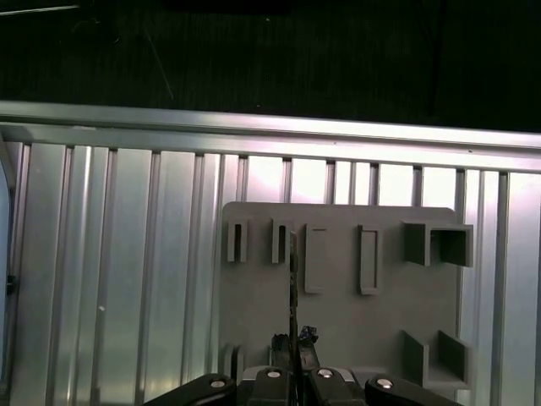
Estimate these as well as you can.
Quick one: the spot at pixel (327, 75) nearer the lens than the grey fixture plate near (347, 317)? No
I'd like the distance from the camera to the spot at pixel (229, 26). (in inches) 44 in
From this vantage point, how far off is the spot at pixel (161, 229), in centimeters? 30 cm
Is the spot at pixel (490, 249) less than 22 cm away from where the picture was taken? No
